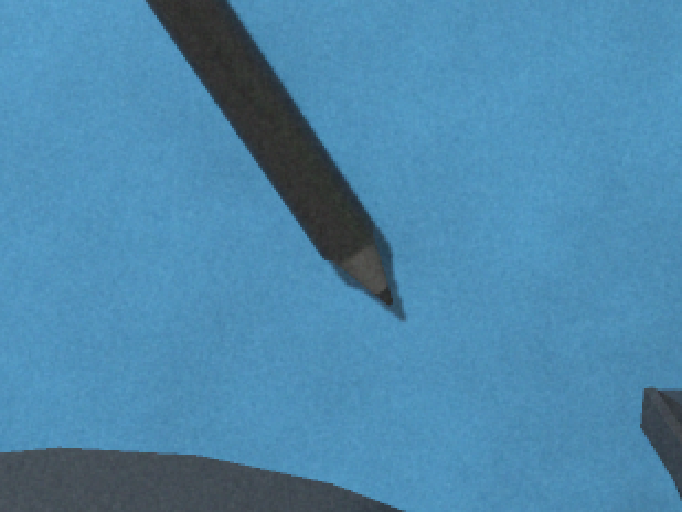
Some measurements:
Any idea how far the marker seen at x=239, y=80 is from the spot at pixel x=45, y=241? Report lengths in metres.
0.057
Judge whether the marker seen at x=239, y=80 lies more than 0.3m away from the camera. Yes or no?
No.
In this photo, does the spot at pixel x=577, y=484 lie less than 0.1m from the point the shot was taken from? Yes or no?
No.
I'd like the distance from the camera to the spot at pixel x=541, y=303. Report lengths in metres.
0.204
Work out how far the spot at pixel x=45, y=241 is from the camera's viewpoint. Report lengths in metres.
0.195
